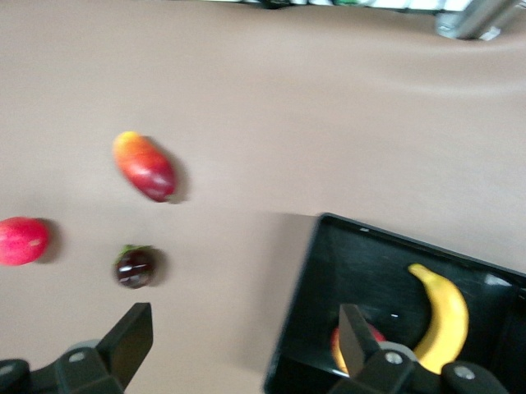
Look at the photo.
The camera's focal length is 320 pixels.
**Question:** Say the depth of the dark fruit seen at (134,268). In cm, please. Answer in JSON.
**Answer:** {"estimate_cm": 46.0}

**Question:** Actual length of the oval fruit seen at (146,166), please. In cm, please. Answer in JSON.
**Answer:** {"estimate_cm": 12.0}

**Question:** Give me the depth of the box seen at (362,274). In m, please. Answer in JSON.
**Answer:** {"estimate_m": 0.472}

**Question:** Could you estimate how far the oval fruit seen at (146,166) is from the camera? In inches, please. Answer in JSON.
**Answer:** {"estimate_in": 17.8}

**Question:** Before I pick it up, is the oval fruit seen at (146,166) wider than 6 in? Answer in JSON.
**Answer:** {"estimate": false}

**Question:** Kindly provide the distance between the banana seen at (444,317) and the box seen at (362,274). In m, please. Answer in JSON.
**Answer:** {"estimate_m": 0.118}

